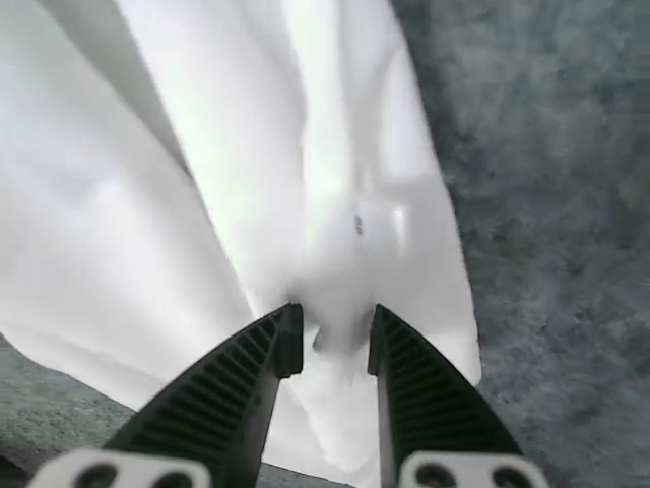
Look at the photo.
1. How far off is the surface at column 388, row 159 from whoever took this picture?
Roughly 10.8 cm.
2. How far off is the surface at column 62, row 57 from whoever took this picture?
Roughly 10.9 cm.
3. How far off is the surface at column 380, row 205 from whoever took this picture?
Roughly 11.5 cm.
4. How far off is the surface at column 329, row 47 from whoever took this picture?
Roughly 9.7 cm.
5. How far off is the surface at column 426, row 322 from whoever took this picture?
Roughly 13.5 cm.
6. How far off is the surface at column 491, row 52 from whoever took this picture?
Roughly 9.8 cm.
